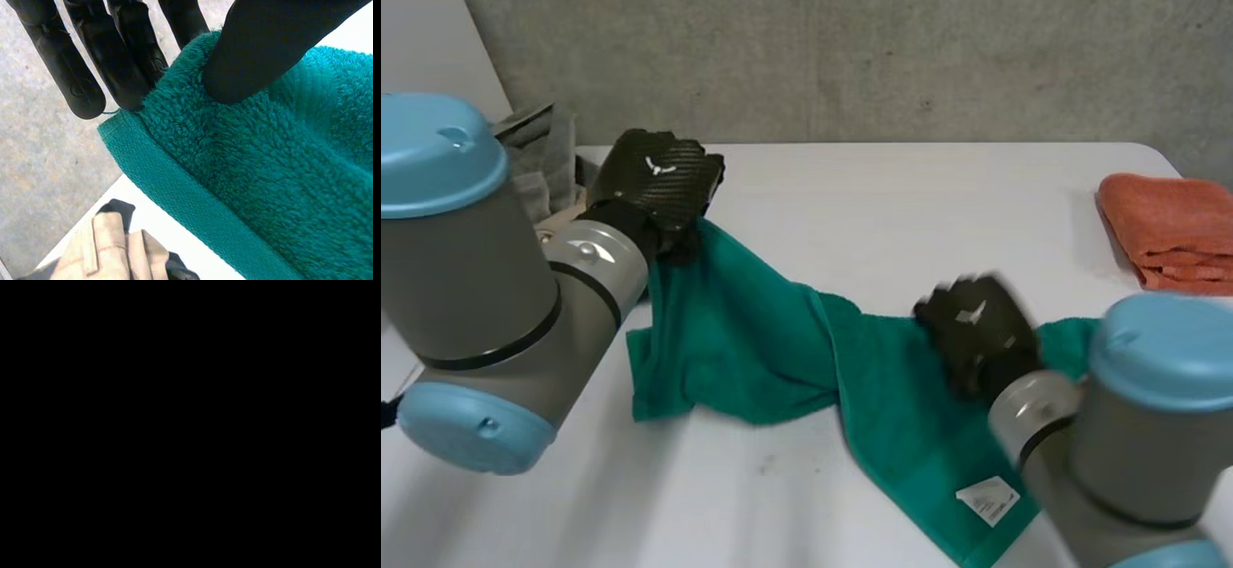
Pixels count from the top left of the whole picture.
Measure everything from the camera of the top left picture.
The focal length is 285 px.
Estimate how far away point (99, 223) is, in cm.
28.7
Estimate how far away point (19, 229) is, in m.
0.599
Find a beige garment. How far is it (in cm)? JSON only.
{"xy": [113, 255], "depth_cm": 26.6}
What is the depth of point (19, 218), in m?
0.598
